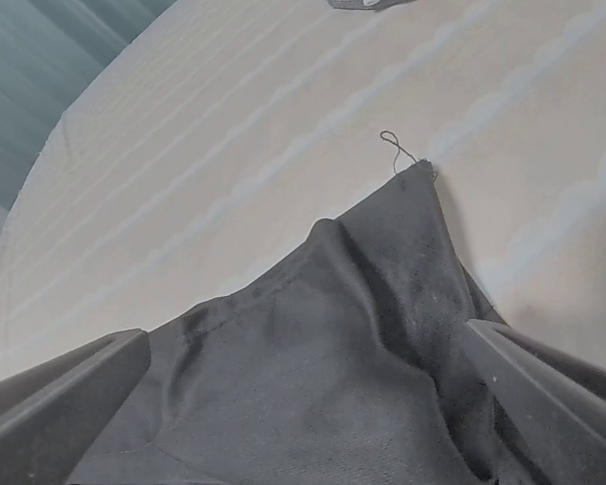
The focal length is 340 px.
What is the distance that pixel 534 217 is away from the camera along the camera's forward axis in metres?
0.141

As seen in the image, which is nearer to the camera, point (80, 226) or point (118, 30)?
point (80, 226)

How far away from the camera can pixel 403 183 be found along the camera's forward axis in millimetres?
172

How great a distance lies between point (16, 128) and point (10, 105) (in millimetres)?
158

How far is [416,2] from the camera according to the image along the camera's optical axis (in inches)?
9.42

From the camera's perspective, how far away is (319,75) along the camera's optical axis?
0.274m

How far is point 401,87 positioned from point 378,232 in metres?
0.115

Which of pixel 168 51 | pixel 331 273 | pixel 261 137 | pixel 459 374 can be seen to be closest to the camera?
pixel 459 374

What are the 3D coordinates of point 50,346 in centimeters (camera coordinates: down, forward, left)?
(14.1, 36.5, 30.3)

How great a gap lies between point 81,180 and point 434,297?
63.4 centimetres

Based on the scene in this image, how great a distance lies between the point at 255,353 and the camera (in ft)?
0.611

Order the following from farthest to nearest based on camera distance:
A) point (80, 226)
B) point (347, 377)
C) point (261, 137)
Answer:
1. point (80, 226)
2. point (261, 137)
3. point (347, 377)

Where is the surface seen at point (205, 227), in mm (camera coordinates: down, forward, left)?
(-11, 277, 80)

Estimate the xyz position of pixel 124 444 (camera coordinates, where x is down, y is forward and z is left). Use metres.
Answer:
(0.148, 0.218, 0.122)

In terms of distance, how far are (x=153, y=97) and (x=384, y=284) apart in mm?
533

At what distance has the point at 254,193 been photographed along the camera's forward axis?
0.259 m

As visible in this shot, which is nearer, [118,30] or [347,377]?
[347,377]

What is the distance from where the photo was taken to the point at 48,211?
61.6 centimetres

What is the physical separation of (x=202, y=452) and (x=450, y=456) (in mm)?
128

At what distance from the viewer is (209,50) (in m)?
0.473

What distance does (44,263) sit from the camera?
0.496m

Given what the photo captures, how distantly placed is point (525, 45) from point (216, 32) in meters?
0.494
